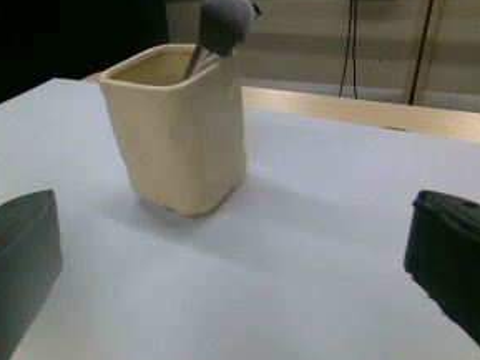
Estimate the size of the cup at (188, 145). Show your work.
Physical span ≈ 13.9 cm
Edges: (160, 45), (207, 211)
Span in pixels = sqrt((207 - 160)^2 + (211 - 45)^2) = 173 px
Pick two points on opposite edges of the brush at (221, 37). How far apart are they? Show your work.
Physical span ≈ 3.0 cm
Edges: (198, 32), (243, 42)
Span in pixels = sqrt((243 - 198)^2 + (42 - 32)^2) = 46 px
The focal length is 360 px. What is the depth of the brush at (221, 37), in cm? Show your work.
Distance from the camera = focal length * physical span / span in pixels = 360 * 3.0 / 46 = 23.5 cm
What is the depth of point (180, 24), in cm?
160.0
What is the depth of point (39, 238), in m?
0.08
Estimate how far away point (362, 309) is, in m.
0.20
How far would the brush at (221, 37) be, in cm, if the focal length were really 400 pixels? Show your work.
Distance from the camera = focal length * physical span / span in pixels = 400 * 3.0 / 46 = 26.1 cm
